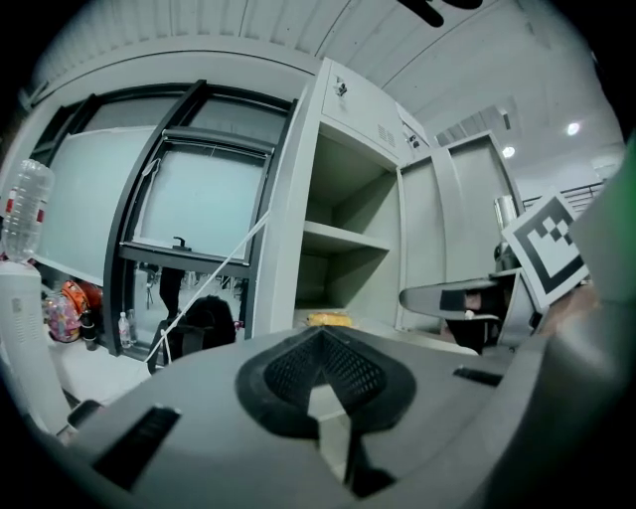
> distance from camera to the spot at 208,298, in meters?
0.759 m, roughly.
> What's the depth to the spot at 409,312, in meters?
Depth: 0.290 m.
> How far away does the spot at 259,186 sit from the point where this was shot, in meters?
Close to 0.883 m.
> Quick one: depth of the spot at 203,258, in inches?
Its depth is about 27.7 in.
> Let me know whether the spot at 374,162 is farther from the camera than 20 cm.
yes
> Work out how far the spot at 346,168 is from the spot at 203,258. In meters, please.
I get 0.826 m.
